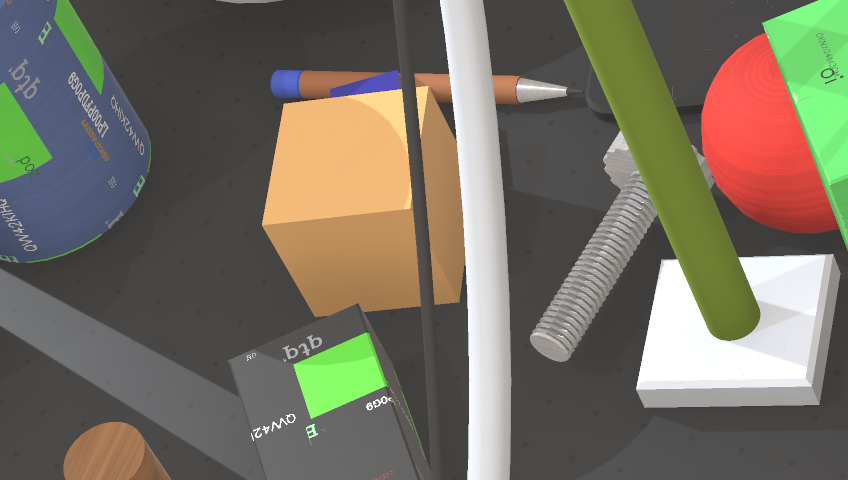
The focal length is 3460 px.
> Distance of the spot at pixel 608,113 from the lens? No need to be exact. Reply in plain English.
I'd say 1.3 m.
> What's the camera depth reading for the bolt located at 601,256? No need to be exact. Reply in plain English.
The camera is 1.2 m from the bolt located at 601,256.
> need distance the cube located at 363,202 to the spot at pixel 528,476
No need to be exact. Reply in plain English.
Approximately 0.1 m.
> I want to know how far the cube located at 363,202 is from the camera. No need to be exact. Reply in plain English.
Around 1.2 m.
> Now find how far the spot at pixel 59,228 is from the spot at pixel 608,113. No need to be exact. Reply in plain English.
Somewhere around 0.2 m.
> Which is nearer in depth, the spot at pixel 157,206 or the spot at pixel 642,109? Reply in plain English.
The spot at pixel 642,109 is in front.
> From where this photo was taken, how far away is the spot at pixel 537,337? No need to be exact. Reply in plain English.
Close to 1.2 m.
